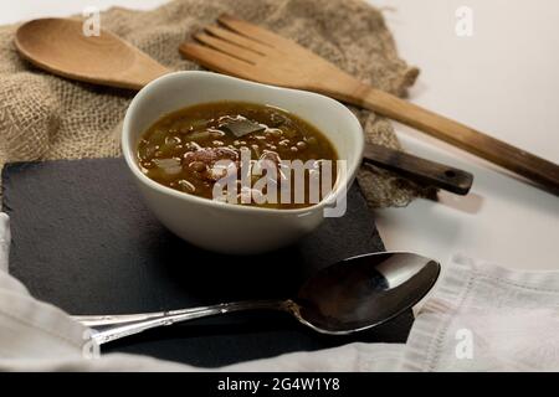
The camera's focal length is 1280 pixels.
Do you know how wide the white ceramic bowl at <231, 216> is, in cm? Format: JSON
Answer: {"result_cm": 12.1}
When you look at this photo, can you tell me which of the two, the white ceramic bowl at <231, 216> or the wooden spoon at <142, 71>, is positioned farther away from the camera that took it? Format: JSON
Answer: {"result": "wooden spoon"}
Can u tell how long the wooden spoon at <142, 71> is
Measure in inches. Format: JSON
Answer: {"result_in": 12.3}
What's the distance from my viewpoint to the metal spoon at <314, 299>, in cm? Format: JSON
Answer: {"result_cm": 66.4}
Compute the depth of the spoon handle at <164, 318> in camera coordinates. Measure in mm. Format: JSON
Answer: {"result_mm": 643}
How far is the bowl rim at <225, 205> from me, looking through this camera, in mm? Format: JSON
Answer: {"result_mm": 636}
